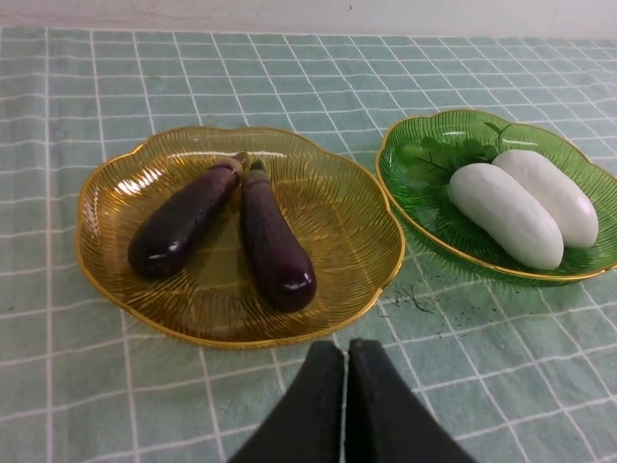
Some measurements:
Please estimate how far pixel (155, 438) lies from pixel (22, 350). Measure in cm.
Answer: 10.8 cm
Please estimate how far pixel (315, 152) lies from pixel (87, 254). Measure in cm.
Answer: 21.8 cm
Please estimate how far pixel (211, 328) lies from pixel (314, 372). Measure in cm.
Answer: 32.1 cm
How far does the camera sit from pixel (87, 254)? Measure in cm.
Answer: 40.4 cm
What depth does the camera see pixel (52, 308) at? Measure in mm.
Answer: 407 mm
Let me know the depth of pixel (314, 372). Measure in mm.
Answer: 99 mm
